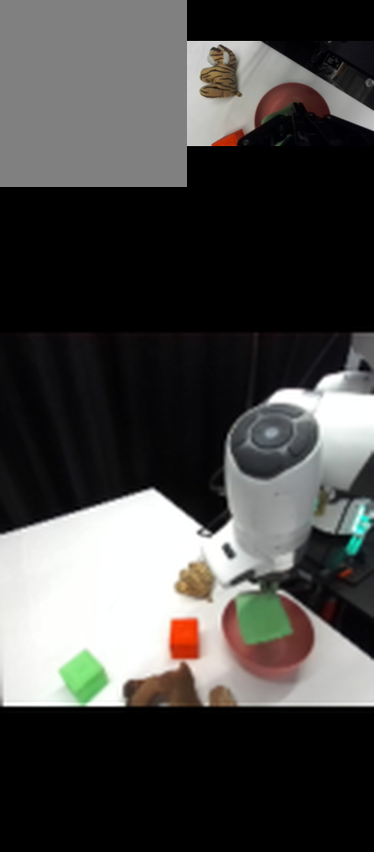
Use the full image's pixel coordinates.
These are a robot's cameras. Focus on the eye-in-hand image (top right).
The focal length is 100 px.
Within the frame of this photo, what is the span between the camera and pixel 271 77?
293 millimetres

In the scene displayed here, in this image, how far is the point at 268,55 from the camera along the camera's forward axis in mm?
300

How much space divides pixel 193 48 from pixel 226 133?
10.20 inches

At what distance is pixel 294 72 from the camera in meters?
0.298

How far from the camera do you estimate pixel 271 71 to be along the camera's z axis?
29.5cm

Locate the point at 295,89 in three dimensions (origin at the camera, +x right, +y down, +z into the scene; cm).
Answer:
(3.7, -0.9, 25.4)

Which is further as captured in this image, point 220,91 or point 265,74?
point 265,74

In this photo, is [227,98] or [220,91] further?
[227,98]

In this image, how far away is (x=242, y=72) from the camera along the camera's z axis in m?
0.291

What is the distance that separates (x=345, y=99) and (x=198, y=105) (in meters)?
0.416

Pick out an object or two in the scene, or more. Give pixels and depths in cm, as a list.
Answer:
- toy tiger (219, 72): 23.3 cm
- bowl (291, 98): 27.6 cm

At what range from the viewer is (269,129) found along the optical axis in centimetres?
9.5

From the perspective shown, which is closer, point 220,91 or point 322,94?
point 220,91

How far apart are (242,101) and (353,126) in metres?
0.256

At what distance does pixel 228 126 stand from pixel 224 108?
0.167ft

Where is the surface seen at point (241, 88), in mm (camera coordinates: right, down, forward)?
(-110, -13, 286)

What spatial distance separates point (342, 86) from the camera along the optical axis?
1470 mm

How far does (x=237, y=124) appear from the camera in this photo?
0.277m
